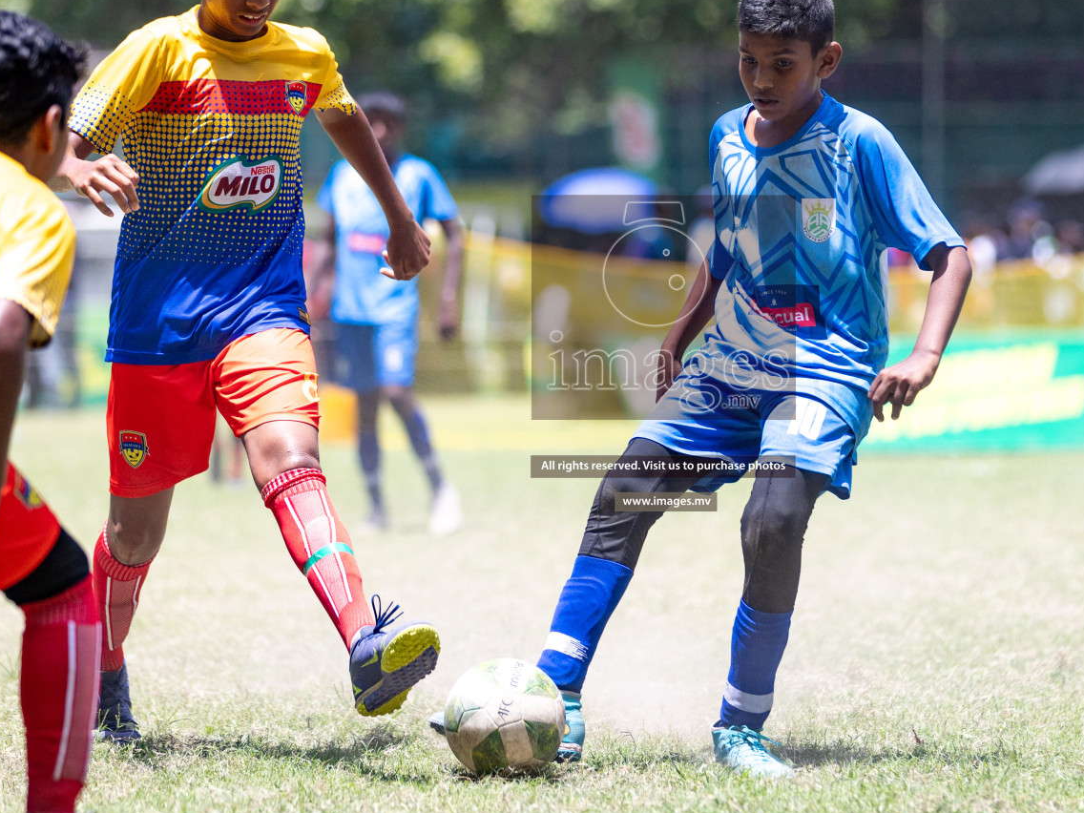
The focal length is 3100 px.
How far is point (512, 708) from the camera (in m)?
7.660
